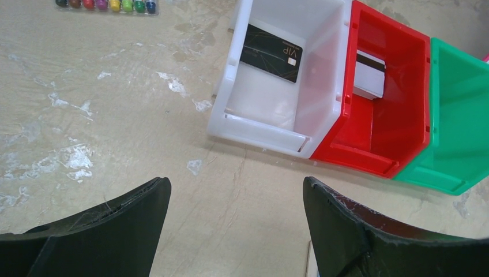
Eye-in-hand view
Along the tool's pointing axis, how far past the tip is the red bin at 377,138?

about 148 mm

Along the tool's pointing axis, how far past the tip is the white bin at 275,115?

about 150 mm

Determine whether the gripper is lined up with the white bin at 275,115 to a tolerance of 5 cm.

no

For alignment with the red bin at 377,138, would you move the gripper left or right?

right

